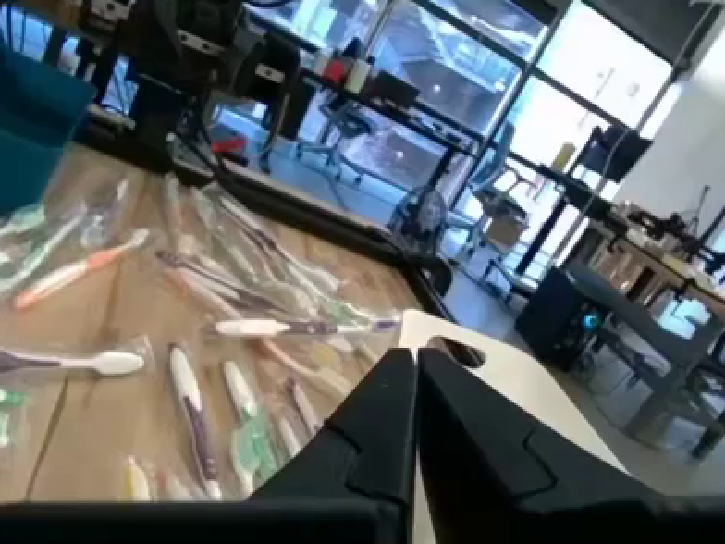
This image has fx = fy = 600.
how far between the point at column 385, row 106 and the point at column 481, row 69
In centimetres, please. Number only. 95.7
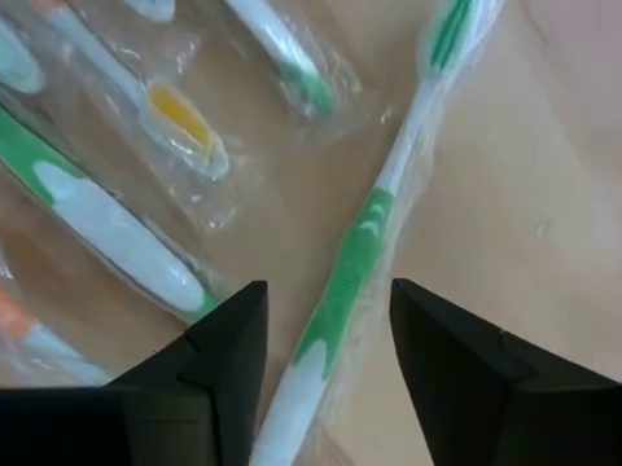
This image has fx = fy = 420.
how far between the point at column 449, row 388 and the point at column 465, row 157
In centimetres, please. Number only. 8.1
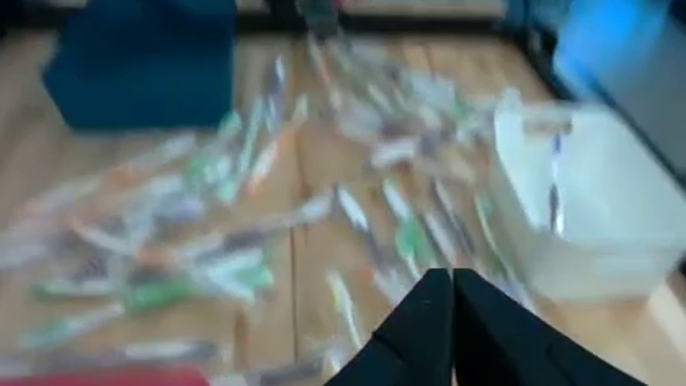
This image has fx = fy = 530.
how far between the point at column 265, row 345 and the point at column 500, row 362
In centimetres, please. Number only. 35.5
